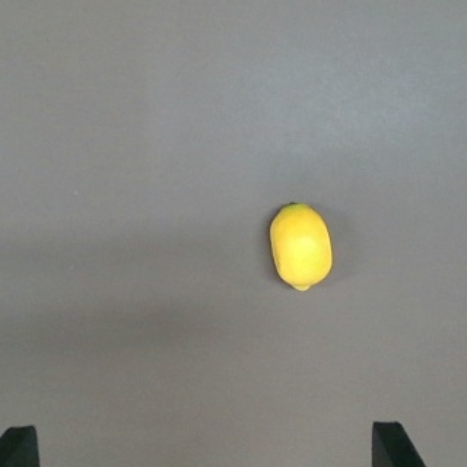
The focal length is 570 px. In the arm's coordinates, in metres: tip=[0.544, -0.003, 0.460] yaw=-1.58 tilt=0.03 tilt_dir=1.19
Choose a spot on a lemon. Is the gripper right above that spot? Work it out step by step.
Lemon: at (299, 232)
Where the gripper would land: (239, 238)
Error right in the picture: about 0.061 m
Error up in the picture: about 0.012 m
Picture right, in the arm's axes = (cos(yaw), sin(yaw)) = (cos(-1.58), sin(-1.58)) = (-0.009, -1.000)
Picture up, in the arm's axes = (-sin(yaw), cos(yaw)) = (1.000, -0.009)
Move = error right * picture right + error up * picture up = 0.061 * (-0.009, -1.000) + 0.012 * (1.000, -0.009) = (0.011, -0.061) m
Goal = tip + move = (0.544, -0.003) + (0.011, -0.061) = (0.555, -0.064) m
Distance to move = sqrt(0.011^2 + (-0.061)^2) = 0.062 m
Lined up (within 0.02 m)? 0.062 >= 0.02, so no
